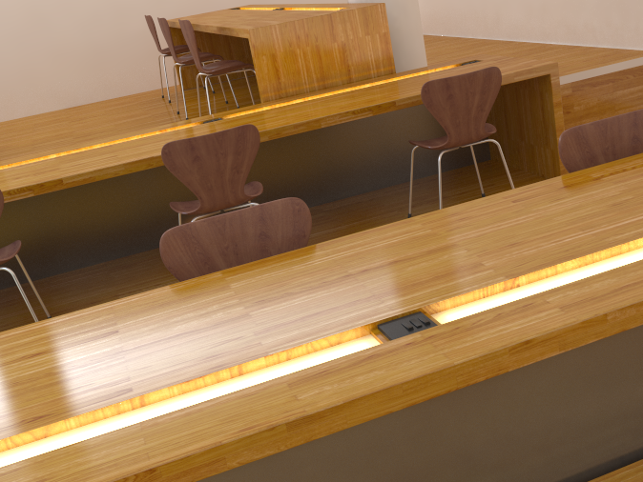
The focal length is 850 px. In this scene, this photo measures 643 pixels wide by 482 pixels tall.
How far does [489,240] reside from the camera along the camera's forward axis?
188 cm

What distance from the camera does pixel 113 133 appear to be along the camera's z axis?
5.76 m

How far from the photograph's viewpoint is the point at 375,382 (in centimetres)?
137

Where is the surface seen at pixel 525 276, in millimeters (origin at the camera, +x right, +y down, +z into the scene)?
(403, 71, 1662)

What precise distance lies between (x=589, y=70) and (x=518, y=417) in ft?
12.8

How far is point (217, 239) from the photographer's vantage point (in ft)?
7.03

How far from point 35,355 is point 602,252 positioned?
116 cm

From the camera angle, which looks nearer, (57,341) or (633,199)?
(57,341)

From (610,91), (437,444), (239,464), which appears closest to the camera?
(239,464)

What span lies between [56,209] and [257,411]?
10.1ft

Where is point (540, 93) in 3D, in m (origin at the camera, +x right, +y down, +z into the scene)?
(1.09, -0.73, 4.12)

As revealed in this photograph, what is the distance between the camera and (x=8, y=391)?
160cm

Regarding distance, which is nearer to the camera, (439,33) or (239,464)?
(239,464)

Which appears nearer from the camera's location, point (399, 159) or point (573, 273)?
point (573, 273)

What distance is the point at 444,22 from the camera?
7846 millimetres

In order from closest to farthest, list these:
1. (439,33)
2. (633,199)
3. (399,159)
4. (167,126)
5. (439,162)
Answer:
(633,199)
(439,162)
(167,126)
(399,159)
(439,33)

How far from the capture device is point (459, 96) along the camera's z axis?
3.60 m

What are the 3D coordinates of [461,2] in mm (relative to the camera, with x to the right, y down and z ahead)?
(1246, -2132, 7411)

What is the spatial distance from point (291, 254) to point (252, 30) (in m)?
2.53

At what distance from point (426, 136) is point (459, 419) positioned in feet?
11.1

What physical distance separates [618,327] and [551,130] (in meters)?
2.81

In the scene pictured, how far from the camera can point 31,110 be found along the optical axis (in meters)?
7.52

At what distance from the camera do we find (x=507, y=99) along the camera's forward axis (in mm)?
4461
